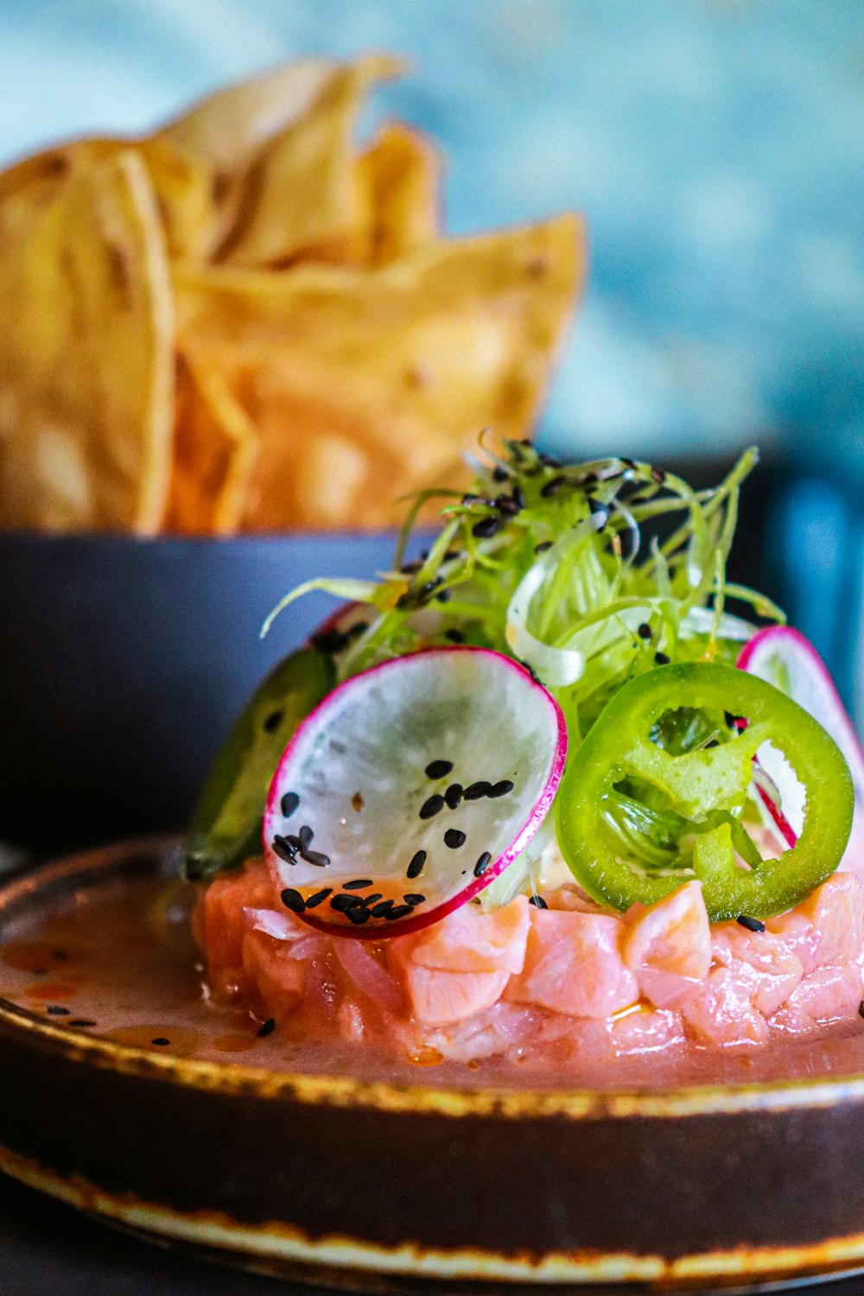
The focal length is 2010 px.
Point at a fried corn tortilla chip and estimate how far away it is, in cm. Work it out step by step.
Location: (381, 365)
Endpoints: (245, 411), (579, 282)
Size in the image = sqrt((579 - 245)^2 + (411 - 282)^2) = 358 px
Actual size: about 5.7 cm
Depth = focal length * actual size / size in the image = 2010 * 5.7 / 358 = 32.0 cm
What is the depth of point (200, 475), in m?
0.313
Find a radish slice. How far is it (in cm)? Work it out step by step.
Location: (411, 790)
Endpoints: (284, 901), (535, 681)
Size in the image = sqrt((535 - 284)^2 + (901 - 681)^2) = 334 px
Actual size: about 3.1 cm
Depth = focal length * actual size / size in the image = 2010 * 3.1 / 334 = 18.7 cm
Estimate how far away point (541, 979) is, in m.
0.171
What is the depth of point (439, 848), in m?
0.181
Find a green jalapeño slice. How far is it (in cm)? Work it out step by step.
Location: (700, 795)
Endpoints: (557, 797), (853, 795)
Size in the image = sqrt((853 - 557)^2 + (797 - 795)^2) = 296 px
Actual size: about 2.7 cm
Depth = focal length * actual size / size in the image = 2010 * 2.7 / 296 = 18.3 cm
